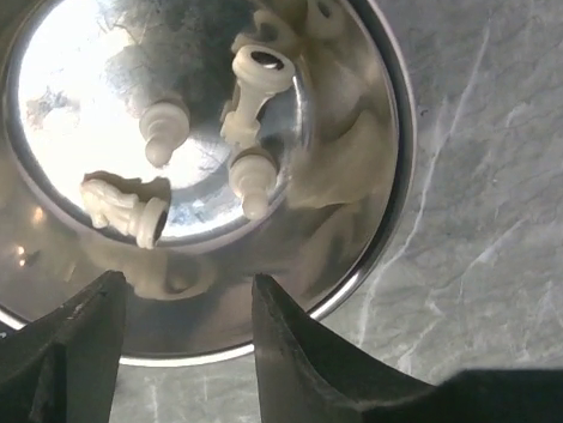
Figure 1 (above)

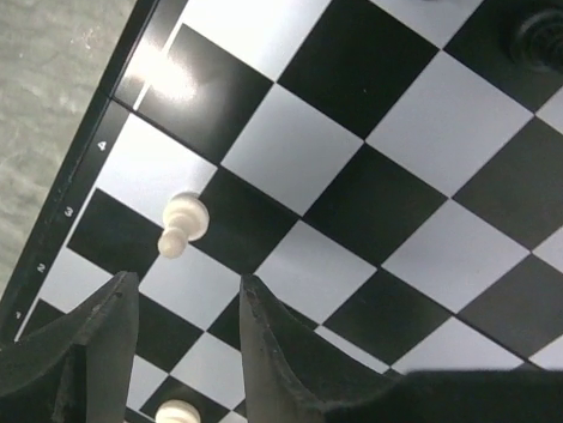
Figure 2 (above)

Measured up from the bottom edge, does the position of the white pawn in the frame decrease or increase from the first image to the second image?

decrease

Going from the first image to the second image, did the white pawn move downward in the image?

yes

